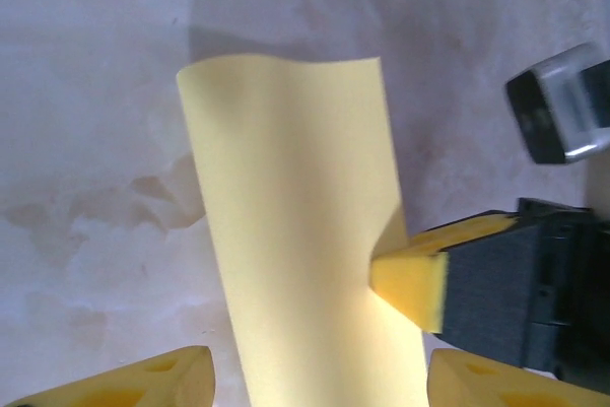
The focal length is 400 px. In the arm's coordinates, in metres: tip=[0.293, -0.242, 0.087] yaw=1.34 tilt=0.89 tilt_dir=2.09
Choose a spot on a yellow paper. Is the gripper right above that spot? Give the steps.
Yellow paper: at (299, 229)
Going straight down, the gripper lands at: (190, 328)
Error right in the image: about 0.038 m
Error up in the image: about 0.038 m
Image right, in the arm's axes = (cos(yaw), sin(yaw)) = (cos(1.34), sin(1.34)) = (0.229, 0.973)
Image up, in the arm's axes = (-sin(yaw), cos(yaw)) = (-0.973, 0.229)
Move = error right * image right + error up * image up = 0.038 * (0.229, 0.973) + 0.038 * (-0.973, 0.229) = (-0.028, 0.046) m
Target = tip + move = (0.293, -0.242) + (-0.028, 0.046) = (0.265, -0.196) m
Length of the move = sqrt((-0.028)^2 + 0.046^2) = 0.054 m
Lined up (within 0.02 m)? 0.054 >= 0.02, so no
